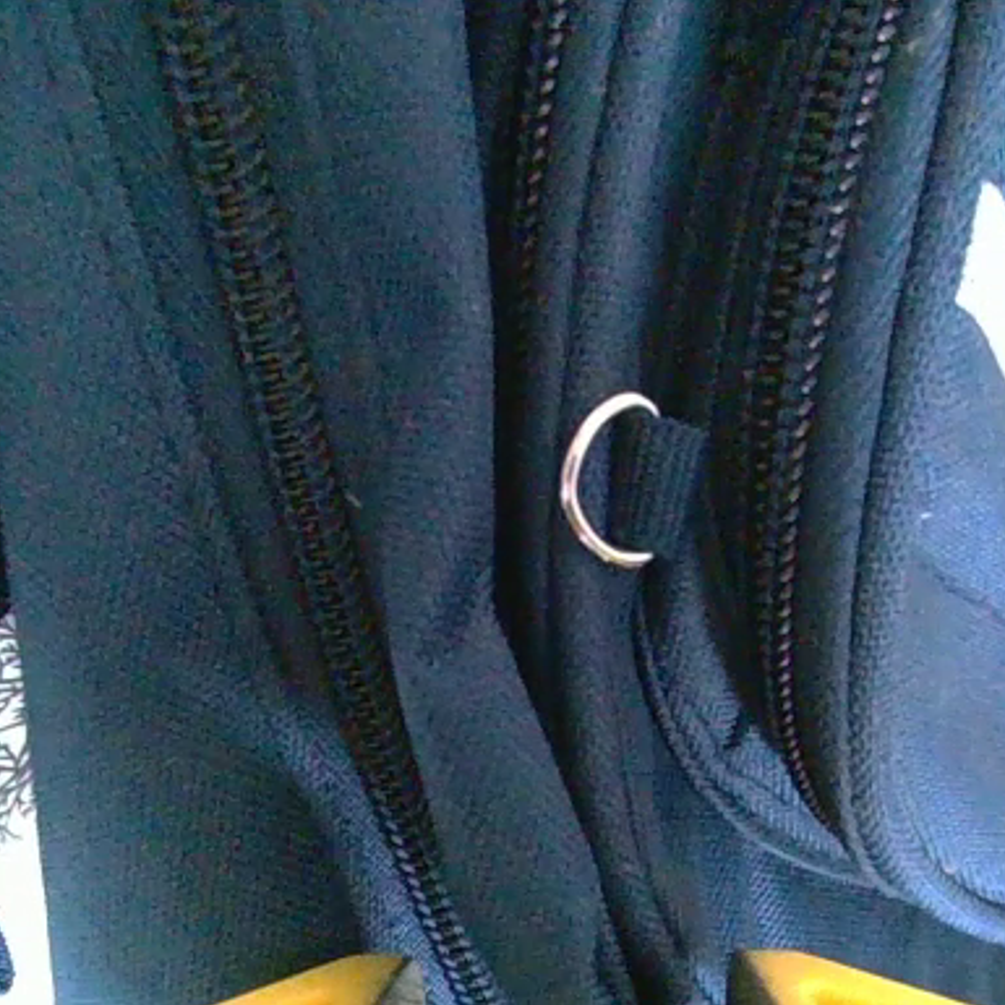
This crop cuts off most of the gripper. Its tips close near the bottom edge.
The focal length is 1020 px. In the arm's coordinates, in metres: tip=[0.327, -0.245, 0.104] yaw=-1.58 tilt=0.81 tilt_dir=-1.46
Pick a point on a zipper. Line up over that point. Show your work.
Zipper: at (202, 63)
Where the gripper would land: (576, 997)
Error right in the image ≈ -0.013 m
Error up in the image ≈ 0.079 m
Image right, in the arm's axes = (cos(yaw), sin(yaw)) = (cos(-1.58), sin(-1.58)) = (-0.009, -1.000)
Image up, in the arm's axes = (-sin(yaw), cos(yaw)) = (1.000, -0.009)
Move = error right × image right + error up × image up = -0.013 × (-0.009, -1.000) + 0.079 × (1.000, -0.009) = (0.079, 0.012) m
Target = tip + move = (0.327, -0.245) + (0.079, 0.012) = (0.406, -0.233) m
Distance to move = √(0.079² + 0.012²) = 0.080 m
Lined up before the move (within 0.02 m)? 0.080 ≥ 0.02, so no
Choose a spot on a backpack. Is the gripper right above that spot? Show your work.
Backpack: at (638, 479)
Where the gripper would land: (576, 997)
Error right in the image ≈ 0.018 m
Error up in the image ≈ 0.044 m
Image right, in the arm's axes = (cos(yaw), sin(yaw)) = (cos(-1.58), sin(-1.58)) = (-0.009, -1.000)
Image up, in the arm's axes = (-sin(yaw), cos(yaw)) = (1.000, -0.009)
Move = error right × image right + error up × image up = 0.018 × (-0.009, -1.000) + 0.044 × (1.000, -0.009) = (0.044, -0.018) m
Target = tip + move = (0.327, -0.245) + (0.044, -0.018) = (0.371, -0.263) m
Distance to move = √(0.044² + (-0.018)²) = 0.048 m
Lined up (within 0.02 m)? 0.048 ≥ 0.02, so no
